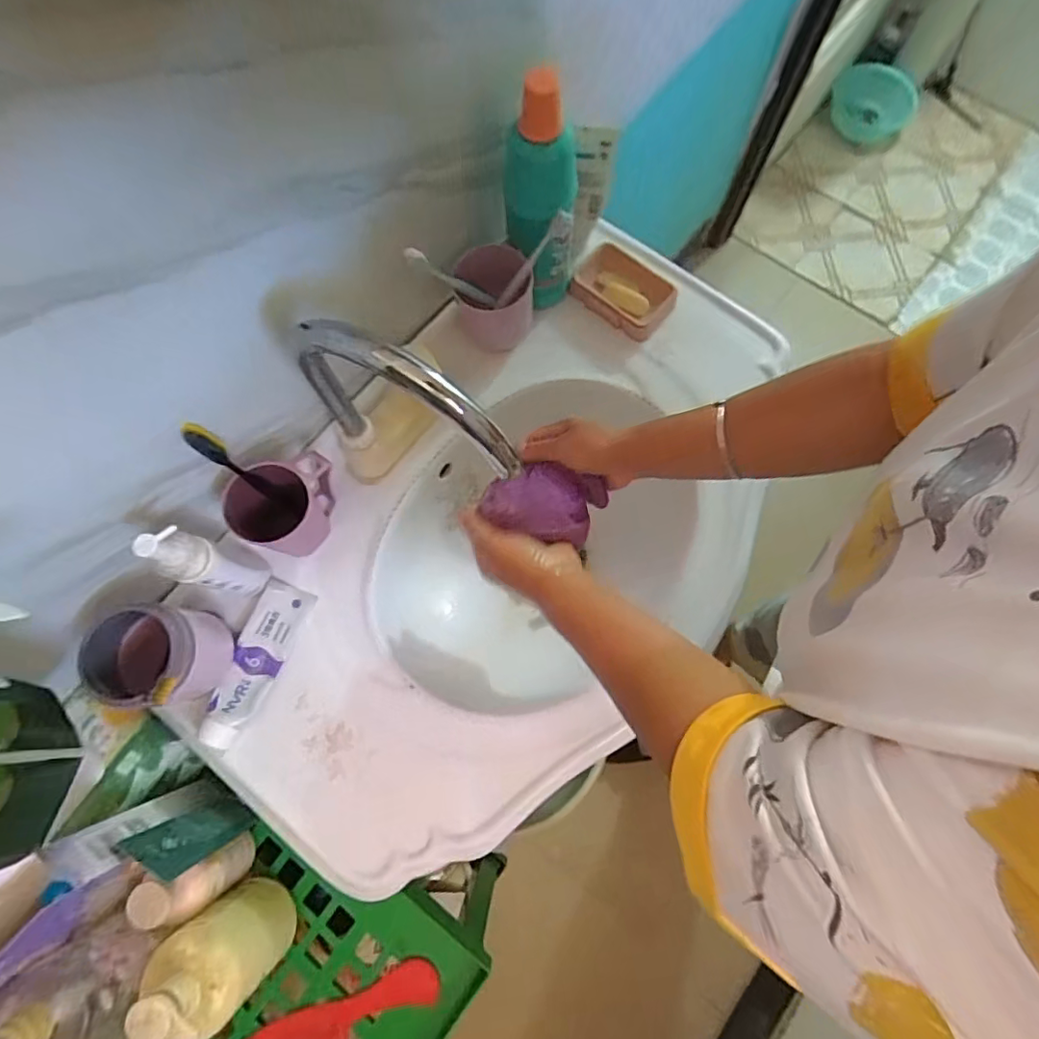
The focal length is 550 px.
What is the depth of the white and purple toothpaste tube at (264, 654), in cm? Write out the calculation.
Edges: (293, 586), (211, 749)
Physical size ≈ 18.7 cm
Size in pixels = √((293 − 211)² + (749 − 586)²) = 182 px
Depth = focal length × physical size / size in pixels = 550 × 18.7 / 182 = 56.5 cm
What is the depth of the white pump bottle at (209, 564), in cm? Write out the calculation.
Edges: (138, 535), (262, 592)
Physical size ≈ 12.7 cm
Size in pixels = √((262 − 138)² + (592 − 535)²) = 136 px
Depth = focal length × physical size / size in pixels = 550 × 12.7 / 136 = 51.4 cm
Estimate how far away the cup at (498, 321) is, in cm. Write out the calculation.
Edges: (493, 243), (493, 354)
Physical size ≈ 12.5 cm
Size in pixels = 354 − 243 = 111 px
Depth = focal length × physical size / size in pixels = 550 × 12.5 / 111 = 61.9 cm
